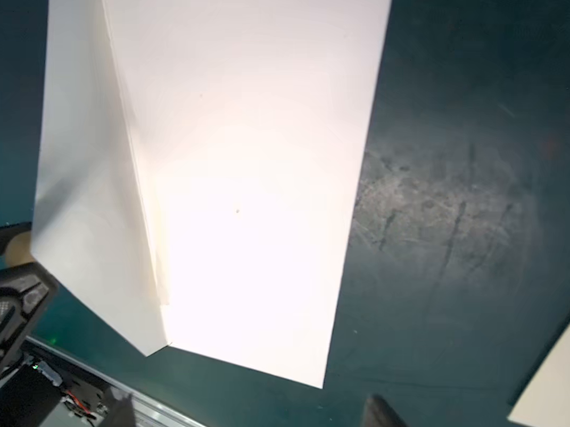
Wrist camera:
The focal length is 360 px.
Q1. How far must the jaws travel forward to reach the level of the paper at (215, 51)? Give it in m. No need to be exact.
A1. Roughly 0.10 m.

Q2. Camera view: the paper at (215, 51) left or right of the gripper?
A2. Left.

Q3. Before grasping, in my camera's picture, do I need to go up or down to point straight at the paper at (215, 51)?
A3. Up.

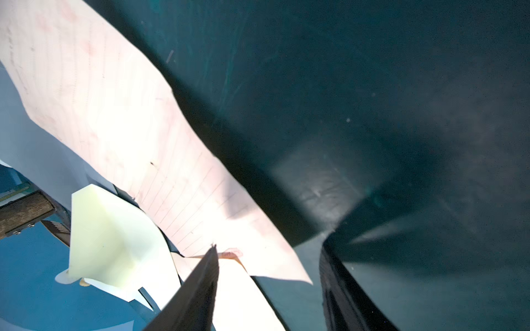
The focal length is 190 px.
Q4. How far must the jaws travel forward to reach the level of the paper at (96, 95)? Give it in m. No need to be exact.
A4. Roughly 0.06 m.

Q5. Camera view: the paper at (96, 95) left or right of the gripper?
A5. Left.

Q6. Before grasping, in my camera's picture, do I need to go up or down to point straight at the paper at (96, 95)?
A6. Up.

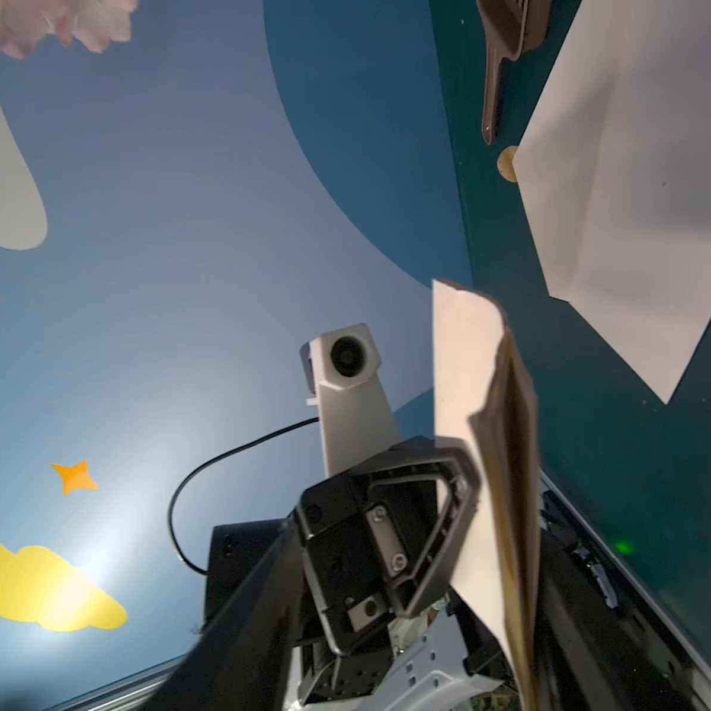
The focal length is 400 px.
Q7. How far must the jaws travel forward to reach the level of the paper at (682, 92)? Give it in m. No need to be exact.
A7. Roughly 0.17 m.

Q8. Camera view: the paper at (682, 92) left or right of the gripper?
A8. Right.

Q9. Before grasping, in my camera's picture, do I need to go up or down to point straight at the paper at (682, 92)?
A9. Up.

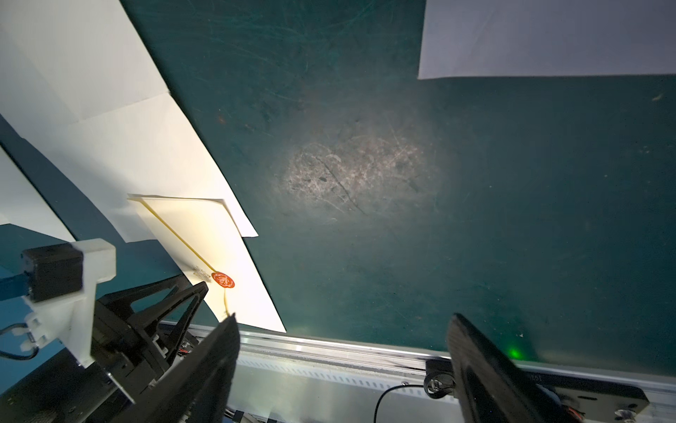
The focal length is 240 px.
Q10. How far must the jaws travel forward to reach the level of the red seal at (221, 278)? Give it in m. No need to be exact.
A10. Roughly 0.16 m.

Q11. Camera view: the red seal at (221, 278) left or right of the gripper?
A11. Left.

